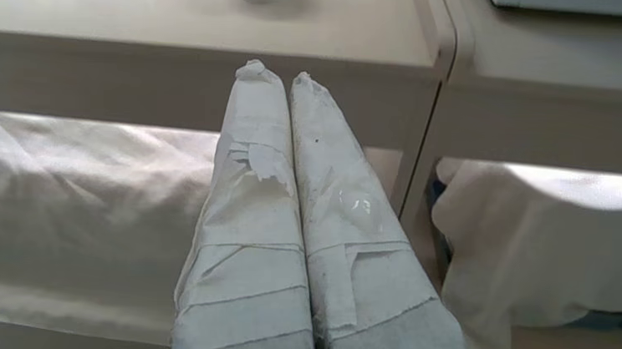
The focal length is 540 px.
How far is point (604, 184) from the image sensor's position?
78.1 cm

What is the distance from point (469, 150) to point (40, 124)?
62.7cm

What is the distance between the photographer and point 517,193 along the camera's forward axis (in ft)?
2.571

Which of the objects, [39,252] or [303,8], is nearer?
[303,8]

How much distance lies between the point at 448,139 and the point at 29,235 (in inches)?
24.91

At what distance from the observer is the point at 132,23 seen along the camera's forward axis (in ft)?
1.589

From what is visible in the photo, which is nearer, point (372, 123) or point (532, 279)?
point (372, 123)

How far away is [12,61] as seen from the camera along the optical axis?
47.9 centimetres

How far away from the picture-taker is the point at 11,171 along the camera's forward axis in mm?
772

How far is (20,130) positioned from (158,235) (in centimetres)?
27.6

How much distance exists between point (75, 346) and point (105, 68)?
572 millimetres

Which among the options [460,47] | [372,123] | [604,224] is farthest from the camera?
[604,224]

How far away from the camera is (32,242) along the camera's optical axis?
80.4 cm

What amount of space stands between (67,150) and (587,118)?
675 mm

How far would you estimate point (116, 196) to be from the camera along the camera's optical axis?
77.4 centimetres

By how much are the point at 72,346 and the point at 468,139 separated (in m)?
0.701

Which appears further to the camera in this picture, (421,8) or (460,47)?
(421,8)

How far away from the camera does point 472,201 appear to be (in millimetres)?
839

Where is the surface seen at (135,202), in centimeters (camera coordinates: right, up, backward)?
(-25.8, -4.1, -77.4)

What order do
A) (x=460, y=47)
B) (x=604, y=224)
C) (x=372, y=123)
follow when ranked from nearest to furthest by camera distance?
(x=460, y=47) → (x=372, y=123) → (x=604, y=224)

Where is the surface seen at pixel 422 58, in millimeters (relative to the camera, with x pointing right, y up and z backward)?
(96, 103, -486)

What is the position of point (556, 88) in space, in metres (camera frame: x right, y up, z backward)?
(0.207, 0.075, -0.489)

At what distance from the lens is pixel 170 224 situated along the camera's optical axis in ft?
2.562
